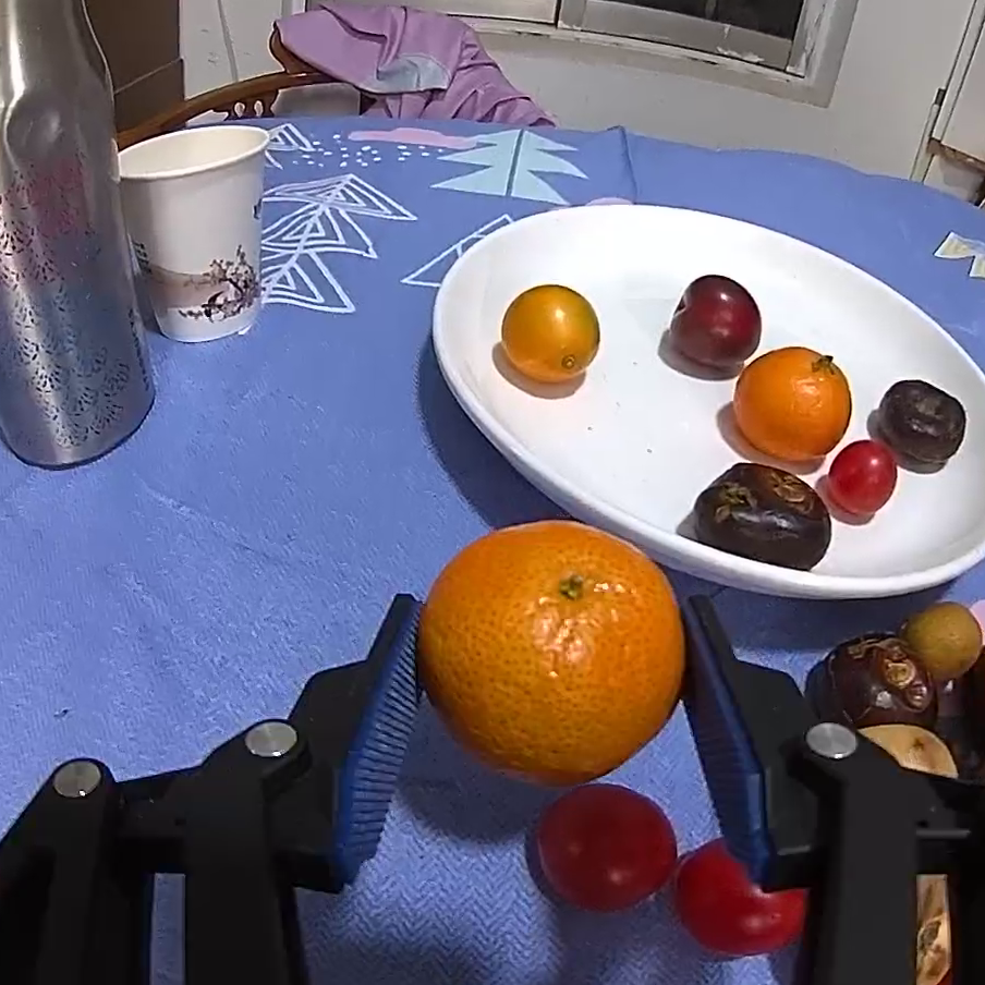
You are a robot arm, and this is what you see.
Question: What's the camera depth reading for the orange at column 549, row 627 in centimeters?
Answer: 9.8 centimeters.

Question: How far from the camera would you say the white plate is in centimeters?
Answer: 24.5 centimeters.

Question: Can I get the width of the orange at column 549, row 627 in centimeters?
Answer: 4.5 centimeters.

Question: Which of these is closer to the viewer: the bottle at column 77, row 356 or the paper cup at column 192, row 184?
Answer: The bottle.

